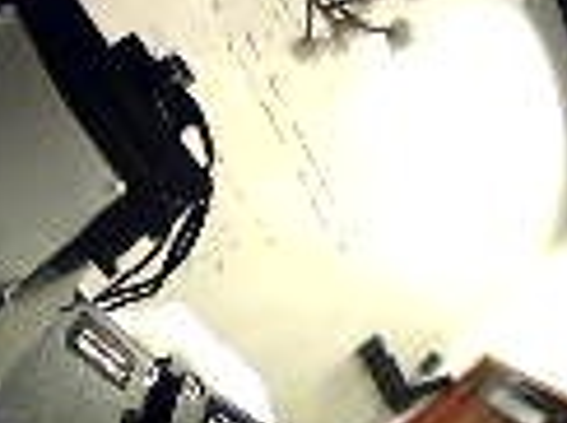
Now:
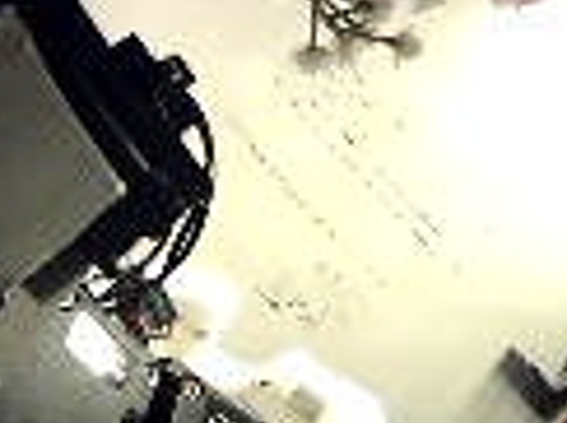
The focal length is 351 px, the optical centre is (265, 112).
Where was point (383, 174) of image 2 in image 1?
[297, 134]
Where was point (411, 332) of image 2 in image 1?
[285, 297]
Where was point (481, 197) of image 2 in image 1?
[384, 184]
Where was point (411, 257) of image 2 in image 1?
[303, 224]
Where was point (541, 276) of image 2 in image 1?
[420, 275]
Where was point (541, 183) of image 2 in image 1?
[444, 188]
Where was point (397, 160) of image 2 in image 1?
[315, 124]
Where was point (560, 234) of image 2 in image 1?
[447, 241]
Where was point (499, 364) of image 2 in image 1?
[360, 349]
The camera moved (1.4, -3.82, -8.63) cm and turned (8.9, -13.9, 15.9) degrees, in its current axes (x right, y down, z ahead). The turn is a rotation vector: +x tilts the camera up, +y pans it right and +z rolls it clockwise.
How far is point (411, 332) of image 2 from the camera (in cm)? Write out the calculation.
Match in image 1: (285, 297)
Lens distortion: too large to triangulate
Depth by eye: about 103.4 cm
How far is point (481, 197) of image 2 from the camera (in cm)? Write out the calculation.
Match in image 1: (384, 184)
Lens distortion: too large to triangulate
Depth by eye: about 115.6 cm
